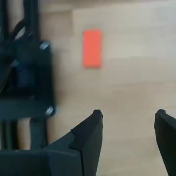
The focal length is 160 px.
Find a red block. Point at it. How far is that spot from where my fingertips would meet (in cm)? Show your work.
Where the fingertips would meet: pixel (125, 118), depth ≈ 11.0 cm
Red block: pixel (92, 47), depth ≈ 26.7 cm
Forward = object depth - fingertip depth = 26.7 - 11.0 = 15.7 cm
Right of the fingertips ≈ -4.1 cm
Down from the fingertips ≈ -9.1 cm
Total distance = √(forward² + right² + down²) = √(15.7² + (-4.1)² + (-9.1)²) = 18.6 cm
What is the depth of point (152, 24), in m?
0.278
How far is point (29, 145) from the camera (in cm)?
26.7
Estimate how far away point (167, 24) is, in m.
0.278
